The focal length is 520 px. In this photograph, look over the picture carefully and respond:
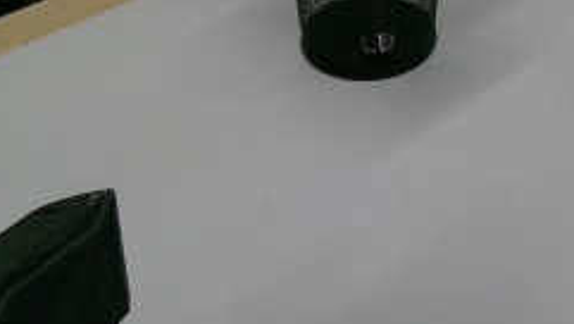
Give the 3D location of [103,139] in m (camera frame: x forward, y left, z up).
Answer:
(0.295, 0.098, 0.011)

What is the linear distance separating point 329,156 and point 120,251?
17.8cm

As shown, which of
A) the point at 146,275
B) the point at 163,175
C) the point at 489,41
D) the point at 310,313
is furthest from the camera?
the point at 489,41

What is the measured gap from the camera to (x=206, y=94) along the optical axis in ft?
1.019

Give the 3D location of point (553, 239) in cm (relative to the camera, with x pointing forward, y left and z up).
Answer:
(20.8, -11.4, -3.3)

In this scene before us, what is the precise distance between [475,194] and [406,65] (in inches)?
3.83

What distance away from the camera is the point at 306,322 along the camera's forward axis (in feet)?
0.656

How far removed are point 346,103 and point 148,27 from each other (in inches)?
6.33

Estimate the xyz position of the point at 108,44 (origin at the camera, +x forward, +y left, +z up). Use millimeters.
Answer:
(363, 116, 77)

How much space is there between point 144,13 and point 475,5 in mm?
227

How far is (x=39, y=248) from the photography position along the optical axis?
75mm

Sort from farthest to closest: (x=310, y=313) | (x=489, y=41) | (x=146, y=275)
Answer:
1. (x=489, y=41)
2. (x=146, y=275)
3. (x=310, y=313)

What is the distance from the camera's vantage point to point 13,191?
27.6 centimetres

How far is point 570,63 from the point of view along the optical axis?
0.286 m

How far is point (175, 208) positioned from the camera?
0.828ft

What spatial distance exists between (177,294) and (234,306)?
2.6 cm

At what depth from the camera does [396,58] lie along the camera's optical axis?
292 millimetres

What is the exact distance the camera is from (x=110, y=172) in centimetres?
27.6

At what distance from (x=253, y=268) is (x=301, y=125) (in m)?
0.091

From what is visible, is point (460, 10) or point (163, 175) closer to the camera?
point (163, 175)

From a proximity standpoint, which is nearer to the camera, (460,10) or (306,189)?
(306,189)

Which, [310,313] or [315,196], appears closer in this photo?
[310,313]

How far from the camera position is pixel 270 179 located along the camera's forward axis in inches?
10.10
